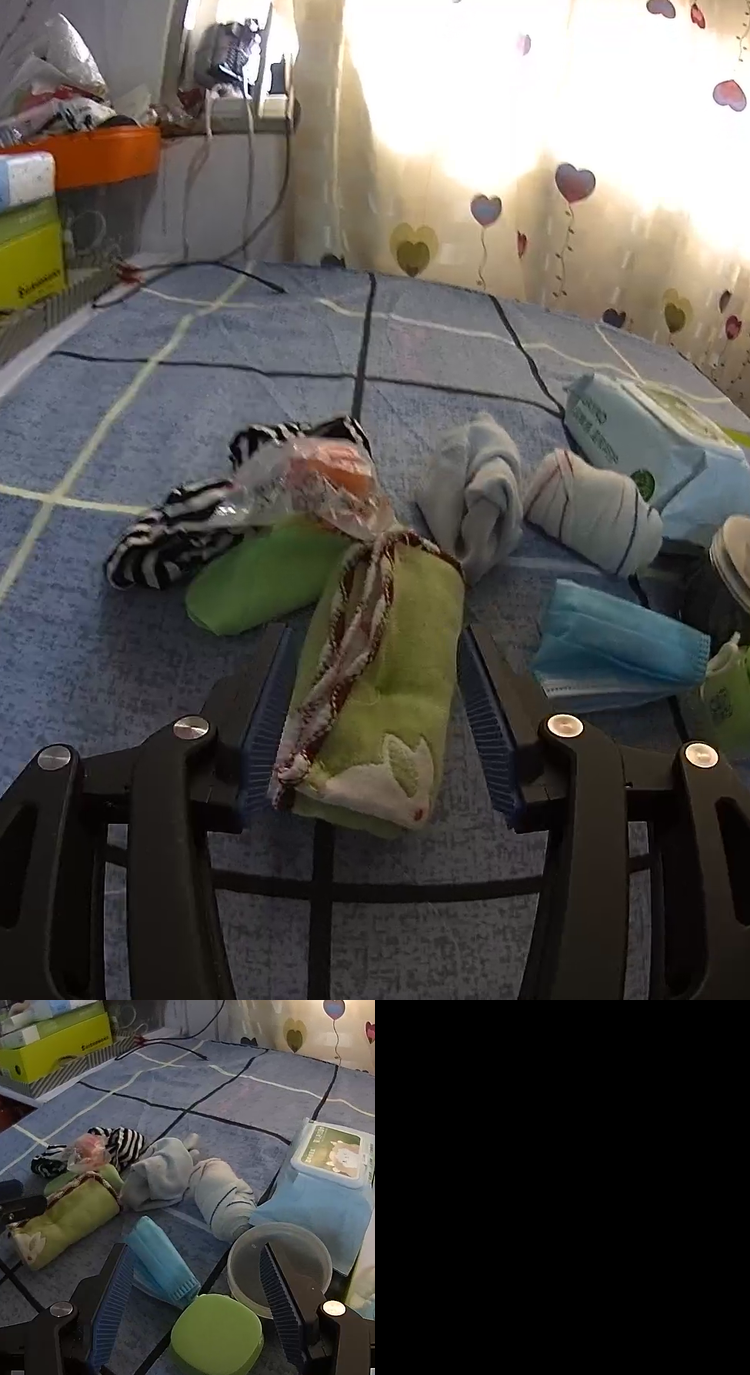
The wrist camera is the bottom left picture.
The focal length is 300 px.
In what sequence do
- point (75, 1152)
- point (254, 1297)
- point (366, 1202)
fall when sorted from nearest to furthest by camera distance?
point (254, 1297) → point (366, 1202) → point (75, 1152)

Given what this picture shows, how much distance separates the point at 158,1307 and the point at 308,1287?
169 millimetres

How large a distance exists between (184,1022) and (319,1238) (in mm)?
802

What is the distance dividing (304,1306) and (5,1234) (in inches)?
12.58

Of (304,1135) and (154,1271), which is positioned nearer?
(154,1271)

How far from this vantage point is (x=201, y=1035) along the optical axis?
0.68 meters

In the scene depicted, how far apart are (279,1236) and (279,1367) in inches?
3.84

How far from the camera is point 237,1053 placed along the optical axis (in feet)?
1.94

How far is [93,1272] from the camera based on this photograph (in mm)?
257

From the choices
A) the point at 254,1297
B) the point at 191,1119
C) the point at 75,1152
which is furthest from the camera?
the point at 191,1119

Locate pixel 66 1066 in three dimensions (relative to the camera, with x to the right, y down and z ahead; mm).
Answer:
(-258, -255, 571)

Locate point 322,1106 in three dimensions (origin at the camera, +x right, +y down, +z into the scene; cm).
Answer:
(20.6, -12.1, 41.8)

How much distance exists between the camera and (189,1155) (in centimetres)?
30.2

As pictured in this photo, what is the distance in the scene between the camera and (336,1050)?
1.734ft

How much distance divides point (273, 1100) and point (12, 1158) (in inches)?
15.88

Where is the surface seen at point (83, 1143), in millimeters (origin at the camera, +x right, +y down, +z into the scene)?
(-109, -45, 304)

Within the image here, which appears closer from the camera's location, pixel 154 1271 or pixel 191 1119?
pixel 154 1271

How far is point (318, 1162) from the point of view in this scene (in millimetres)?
230

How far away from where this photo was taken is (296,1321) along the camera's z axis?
2.94 inches

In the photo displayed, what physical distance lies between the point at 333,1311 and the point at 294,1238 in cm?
13.2

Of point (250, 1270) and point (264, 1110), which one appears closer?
point (250, 1270)

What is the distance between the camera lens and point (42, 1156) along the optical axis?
0.33 m

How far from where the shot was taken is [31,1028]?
520mm
